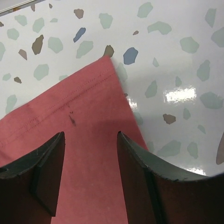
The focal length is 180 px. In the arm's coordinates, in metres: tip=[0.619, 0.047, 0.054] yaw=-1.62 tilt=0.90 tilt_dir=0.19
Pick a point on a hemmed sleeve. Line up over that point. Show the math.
Hemmed sleeve: at (79, 103)
Going straight down, the gripper lands at: (98, 133)
Gap right in the picture ≈ -0.018 m
Gap up in the picture ≈ 0.029 m
Picture right, in the arm's axes = (cos(yaw), sin(yaw)) = (cos(-1.62), sin(-1.62)) = (-0.049, -0.999)
Picture up, in the arm's axes = (-sin(yaw), cos(yaw)) = (0.999, -0.049)
Move = gap right * picture right + gap up * picture up = -0.018 * (-0.049, -0.999) + 0.029 * (0.999, -0.049) = (0.030, 0.017) m
New position = tip + move = (0.619, 0.047) + (0.030, 0.017) = (0.649, 0.064) m
Length of the move = sqrt(0.030^2 + 0.017^2) = 0.034 m
Lined up to begin with (within 0.02 m)? 0.034 >= 0.02, so no
